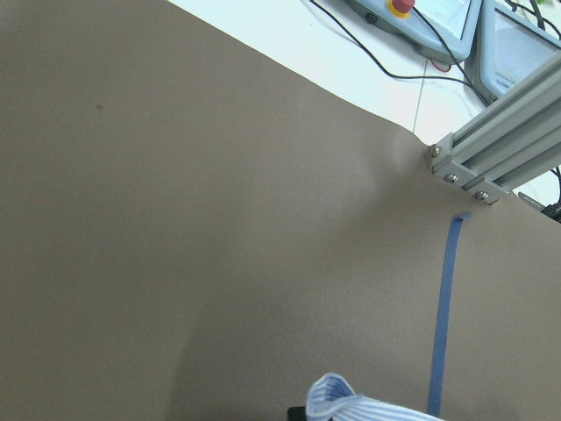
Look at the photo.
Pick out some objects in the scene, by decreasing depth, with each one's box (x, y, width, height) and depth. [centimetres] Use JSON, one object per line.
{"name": "blue tape strip", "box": [427, 212, 45, 205], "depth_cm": 29.6}
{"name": "aluminum profile beam", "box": [430, 54, 131, 150], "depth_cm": 29.2}

